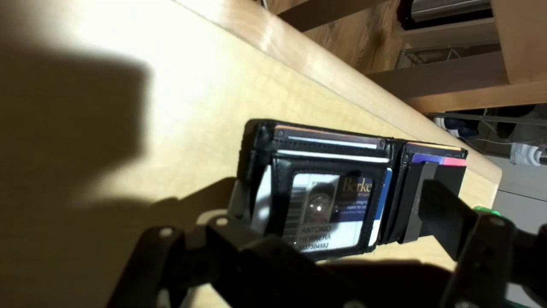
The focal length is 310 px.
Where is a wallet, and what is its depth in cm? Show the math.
Pixel: (350, 168)
Endpoints: (337, 257), (355, 133)
Size in the image = √((355 - 337)² + (257 - 133)²) = 125 px
Physical size ≈ 7.5 cm
Distance from the camera = focal length · physical size / size in the image = 310 · 7.5 / 125 = 18.6 cm
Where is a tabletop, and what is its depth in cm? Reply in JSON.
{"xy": [205, 98], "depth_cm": 14.7}
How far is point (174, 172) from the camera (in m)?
0.145
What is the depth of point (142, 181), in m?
0.138
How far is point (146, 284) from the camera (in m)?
0.084
